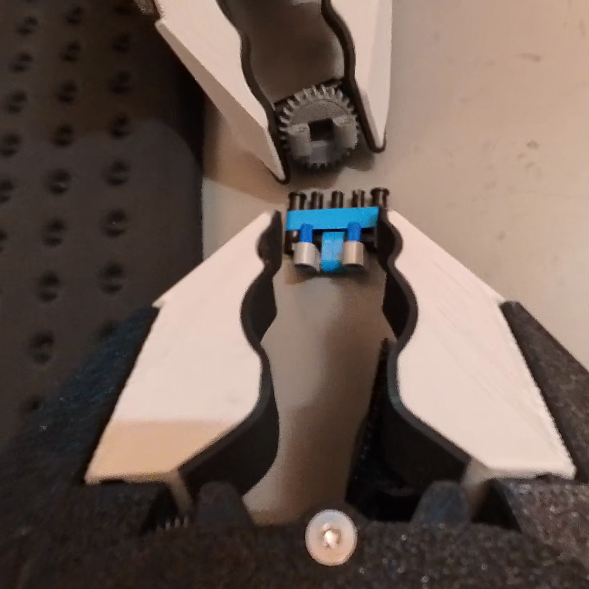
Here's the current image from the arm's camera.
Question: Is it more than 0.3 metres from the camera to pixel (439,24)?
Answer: no

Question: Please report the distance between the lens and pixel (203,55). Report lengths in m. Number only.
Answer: 0.137

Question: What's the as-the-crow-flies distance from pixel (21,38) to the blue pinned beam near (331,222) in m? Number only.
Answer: 0.174

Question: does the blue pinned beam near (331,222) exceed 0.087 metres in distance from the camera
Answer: yes

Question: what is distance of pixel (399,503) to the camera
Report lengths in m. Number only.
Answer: 0.138

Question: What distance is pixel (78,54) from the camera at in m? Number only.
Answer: 0.194

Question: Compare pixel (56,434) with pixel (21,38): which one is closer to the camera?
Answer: pixel (56,434)

